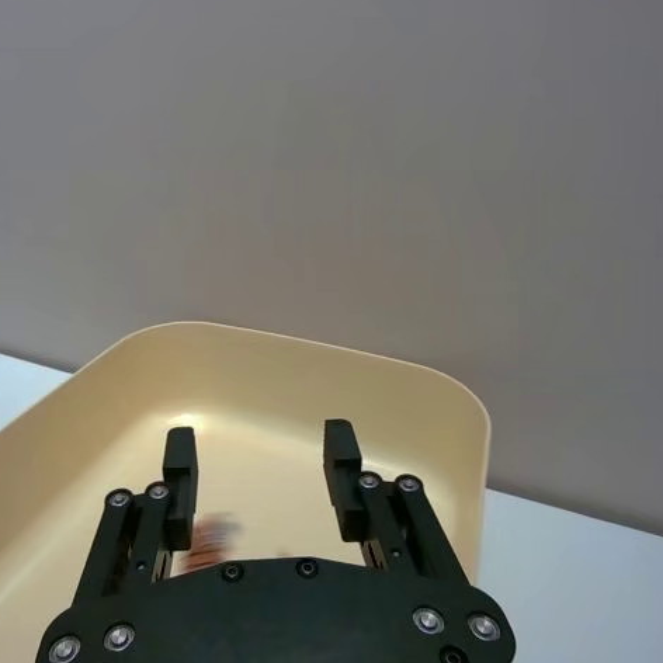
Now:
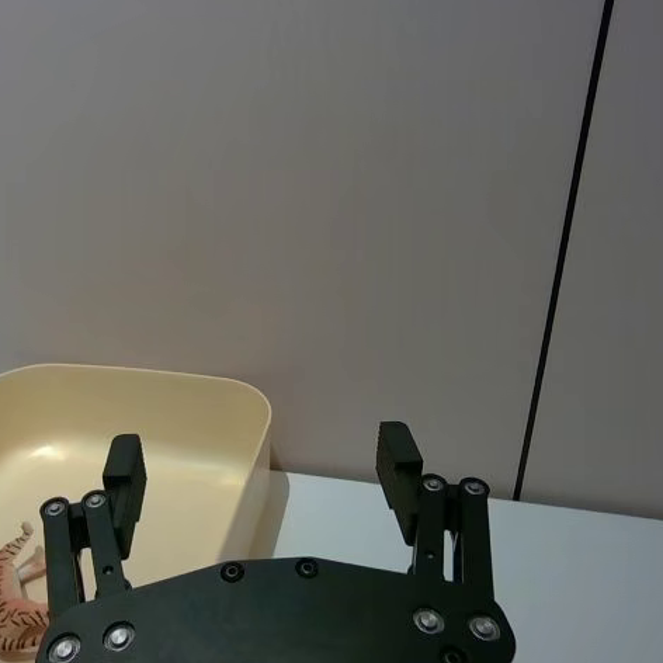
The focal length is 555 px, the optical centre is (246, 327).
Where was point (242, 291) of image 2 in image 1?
[470, 260]
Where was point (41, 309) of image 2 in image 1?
[200, 258]
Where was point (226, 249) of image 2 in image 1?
[463, 203]
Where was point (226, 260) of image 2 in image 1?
[459, 218]
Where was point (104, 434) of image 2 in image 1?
[254, 410]
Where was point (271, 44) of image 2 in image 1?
out of view
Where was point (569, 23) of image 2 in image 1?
out of view
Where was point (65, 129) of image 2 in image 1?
[272, 31]
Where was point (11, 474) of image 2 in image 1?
[148, 441]
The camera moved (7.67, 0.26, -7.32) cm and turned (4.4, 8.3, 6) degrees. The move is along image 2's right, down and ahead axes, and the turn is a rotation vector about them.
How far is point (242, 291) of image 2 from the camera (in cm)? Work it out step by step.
In image 1: (470, 260)
Lens distortion: small
Without the rotation = (470, 260) rotated by (-4.4, -8.3, -6) degrees = (374, 287)
Shift in x = 374 − 242 = 132 px
Pixels from centre = 374 − 246 = 128 px
Depth = (focal length × move right − pixels from centre × move ahead) / shift = (555 × 7.67 − 128 × (-7.32)) / 132 = (4256.85 − (-936.96)) / 132 = 5193.81 / 132 = 39.3 cm
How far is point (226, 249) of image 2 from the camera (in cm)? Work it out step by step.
In image 1: (463, 203)
Lens distortion: small
Without the rotation = (463, 203) rotated by (-4.4, -8.3, -6) degrees = (361, 235)
Shift in x = 361 − 226 = 135 px
Pixels from centre = 361 − 246 = 115 px
Depth = (focal length × move right − pixels from centre × move ahead) / shift = (555 × 7.67 − 115 × (-7.32)) / 135 = (4256.85 − (-841.8)) / 135 = 5098.65 / 135 = 37.8 cm
